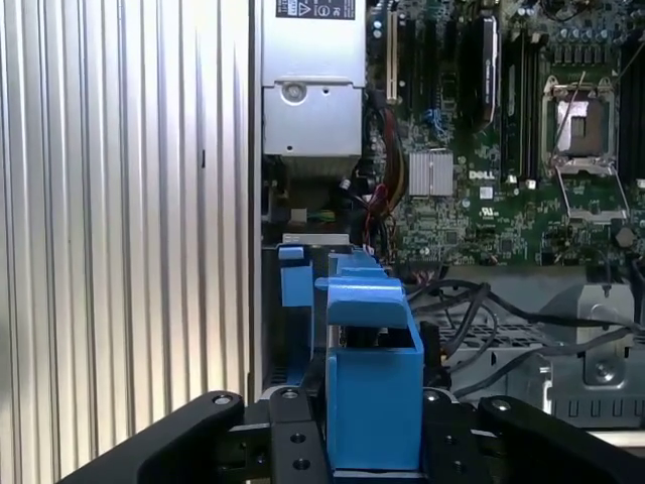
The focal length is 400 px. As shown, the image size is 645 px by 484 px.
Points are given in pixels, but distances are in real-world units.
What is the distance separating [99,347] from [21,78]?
0.283m

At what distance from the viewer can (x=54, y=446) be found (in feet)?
1.317

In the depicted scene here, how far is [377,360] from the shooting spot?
0.099 meters

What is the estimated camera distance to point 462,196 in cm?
40.5

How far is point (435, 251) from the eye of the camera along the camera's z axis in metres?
0.407

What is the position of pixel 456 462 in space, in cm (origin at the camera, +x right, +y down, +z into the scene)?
(2.8, 4.4, 8.2)

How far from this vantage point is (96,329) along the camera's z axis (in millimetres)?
403

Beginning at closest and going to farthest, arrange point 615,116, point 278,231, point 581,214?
point 278,231
point 581,214
point 615,116

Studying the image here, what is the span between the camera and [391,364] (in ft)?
0.324

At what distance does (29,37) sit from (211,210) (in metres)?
0.249

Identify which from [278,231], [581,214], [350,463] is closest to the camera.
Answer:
[350,463]

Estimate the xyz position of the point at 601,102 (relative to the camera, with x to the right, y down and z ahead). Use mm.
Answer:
(289, -150, 408)

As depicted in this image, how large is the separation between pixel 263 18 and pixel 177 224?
228mm

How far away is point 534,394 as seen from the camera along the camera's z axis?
0.936 ft

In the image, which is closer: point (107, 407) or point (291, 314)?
point (291, 314)

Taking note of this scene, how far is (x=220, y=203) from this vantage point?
1.352 feet

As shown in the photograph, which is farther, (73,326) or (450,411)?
(73,326)

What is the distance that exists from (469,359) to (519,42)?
0.310 m

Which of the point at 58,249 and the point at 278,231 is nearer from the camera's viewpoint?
the point at 278,231

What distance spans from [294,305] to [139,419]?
260mm

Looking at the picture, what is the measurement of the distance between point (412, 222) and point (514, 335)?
143 millimetres

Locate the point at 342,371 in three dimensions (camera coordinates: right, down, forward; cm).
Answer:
(0.5, 3.1, 9.9)

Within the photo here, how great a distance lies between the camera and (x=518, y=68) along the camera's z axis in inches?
15.25
